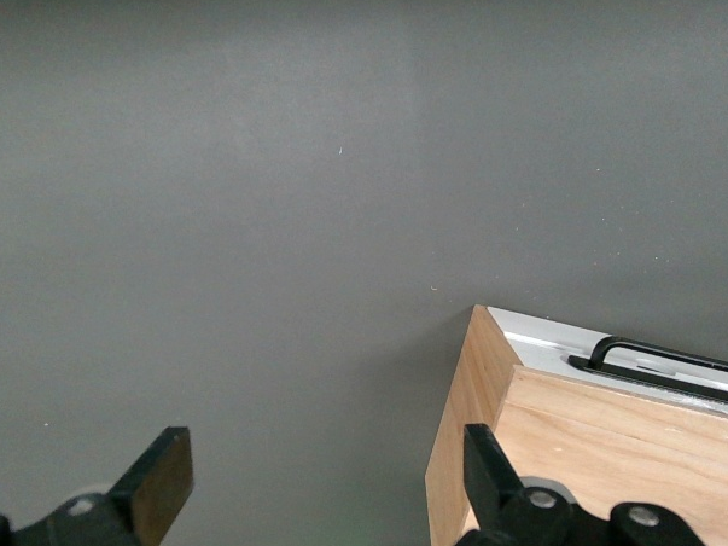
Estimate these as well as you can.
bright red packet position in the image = Can't see any bright red packet
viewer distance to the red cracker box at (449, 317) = Not in frame
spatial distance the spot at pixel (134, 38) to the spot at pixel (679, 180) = 664 mm
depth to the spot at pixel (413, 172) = 563 mm
